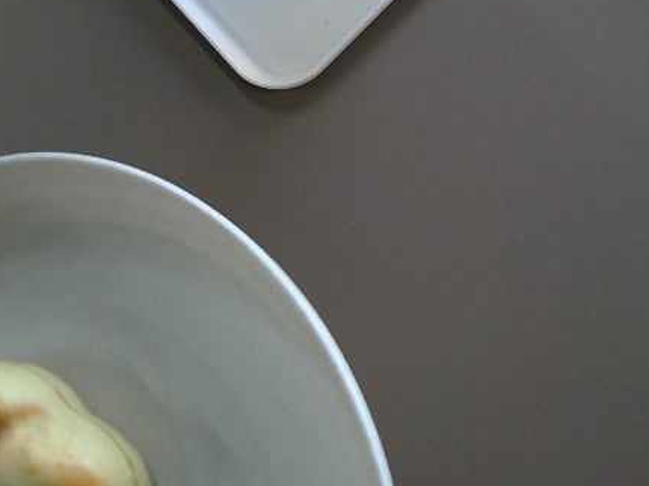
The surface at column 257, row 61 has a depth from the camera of 40.6 cm.
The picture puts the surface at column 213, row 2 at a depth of 41.6 cm.
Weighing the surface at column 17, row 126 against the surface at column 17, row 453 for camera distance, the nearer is the surface at column 17, row 453.
